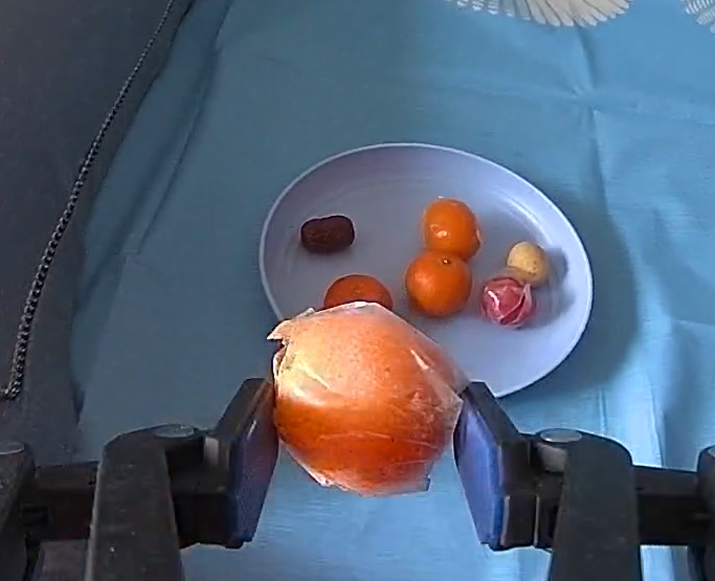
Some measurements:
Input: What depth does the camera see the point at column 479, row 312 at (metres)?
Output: I'd estimate 0.458 metres.
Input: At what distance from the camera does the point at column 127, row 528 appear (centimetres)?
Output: About 8.0 centimetres.
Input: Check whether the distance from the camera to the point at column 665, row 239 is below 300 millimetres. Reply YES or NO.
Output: NO
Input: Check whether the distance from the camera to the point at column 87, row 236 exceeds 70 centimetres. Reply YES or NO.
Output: NO
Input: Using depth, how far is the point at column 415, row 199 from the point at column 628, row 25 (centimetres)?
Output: I'd say 33.3 centimetres.
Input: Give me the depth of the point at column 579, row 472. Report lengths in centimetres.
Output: The depth is 9.6 centimetres.
